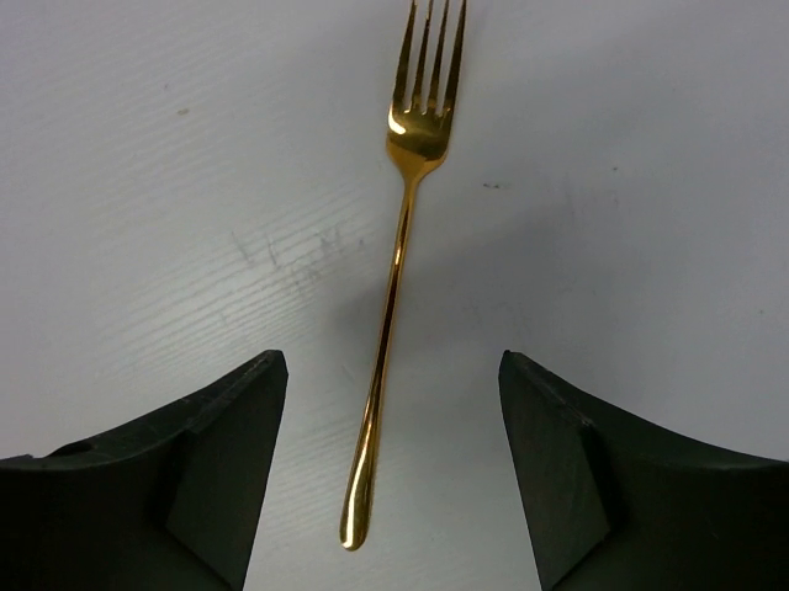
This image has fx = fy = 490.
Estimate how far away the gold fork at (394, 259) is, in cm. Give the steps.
Physical size ≈ 18.1 cm
Edges: (343, 546), (423, 99)
Size in the image = √((423 − 343)² + (546 − 99)²) = 454 px
Distance = focal length × physical size / size in the image = 490 × 18.1 / 454 = 19.5 cm
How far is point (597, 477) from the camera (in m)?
0.077
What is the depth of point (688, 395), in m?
0.192
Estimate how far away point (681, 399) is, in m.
0.193
